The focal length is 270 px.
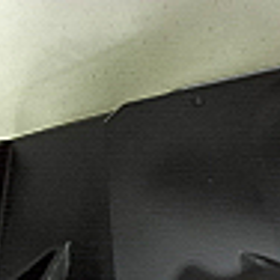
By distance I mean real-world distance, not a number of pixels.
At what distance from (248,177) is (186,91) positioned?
3.31 inches

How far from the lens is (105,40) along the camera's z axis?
23.16 inches

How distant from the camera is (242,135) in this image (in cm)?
20.6

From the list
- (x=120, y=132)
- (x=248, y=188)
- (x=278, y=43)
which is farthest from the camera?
(x=278, y=43)

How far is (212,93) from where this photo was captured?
0.220m

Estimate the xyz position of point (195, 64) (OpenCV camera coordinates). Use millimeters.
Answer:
(102, -142, 513)

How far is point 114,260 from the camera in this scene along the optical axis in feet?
0.750

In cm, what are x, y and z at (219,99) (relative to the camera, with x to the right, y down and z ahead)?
(6.1, -3.2, 21.8)

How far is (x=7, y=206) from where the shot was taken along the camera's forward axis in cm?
34.6

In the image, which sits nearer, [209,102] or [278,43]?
[209,102]

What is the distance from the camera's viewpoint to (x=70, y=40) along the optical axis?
2.050 feet

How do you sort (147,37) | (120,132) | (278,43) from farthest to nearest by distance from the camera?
(147,37)
(278,43)
(120,132)

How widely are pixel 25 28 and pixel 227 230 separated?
70.4 centimetres

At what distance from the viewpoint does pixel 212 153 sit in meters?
0.213

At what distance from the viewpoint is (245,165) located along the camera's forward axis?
0.665 ft

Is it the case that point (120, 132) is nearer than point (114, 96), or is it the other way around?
point (120, 132)

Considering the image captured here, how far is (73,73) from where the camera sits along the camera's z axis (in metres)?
0.614

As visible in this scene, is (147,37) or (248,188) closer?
(248,188)

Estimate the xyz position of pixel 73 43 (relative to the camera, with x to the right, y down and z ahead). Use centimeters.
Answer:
(-15.8, -22.8, 62.0)

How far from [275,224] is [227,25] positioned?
409mm

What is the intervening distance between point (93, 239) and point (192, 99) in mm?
172

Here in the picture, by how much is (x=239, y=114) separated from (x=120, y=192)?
116 millimetres

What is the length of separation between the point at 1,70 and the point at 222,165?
697 mm
